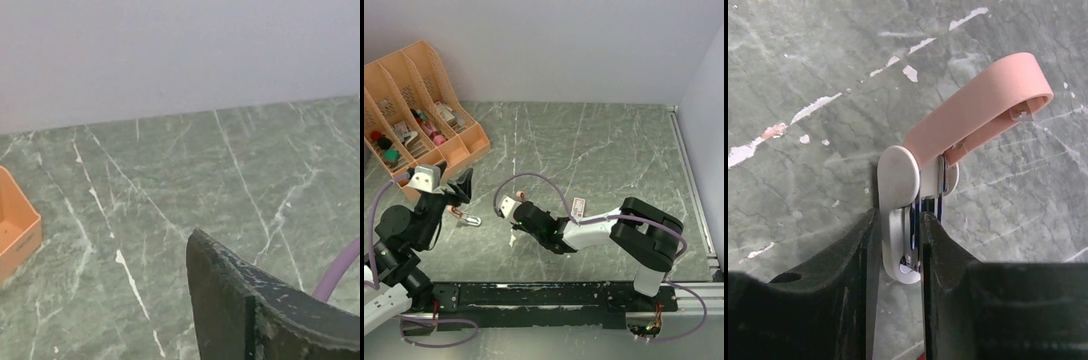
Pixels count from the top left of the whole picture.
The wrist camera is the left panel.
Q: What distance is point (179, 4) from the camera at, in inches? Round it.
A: 26 in
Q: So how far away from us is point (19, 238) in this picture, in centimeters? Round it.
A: 46 cm
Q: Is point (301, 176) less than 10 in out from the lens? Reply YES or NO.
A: NO
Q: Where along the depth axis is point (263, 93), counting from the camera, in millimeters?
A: 854 mm
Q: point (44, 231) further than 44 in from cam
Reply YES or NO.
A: NO
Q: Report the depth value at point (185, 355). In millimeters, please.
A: 441 mm
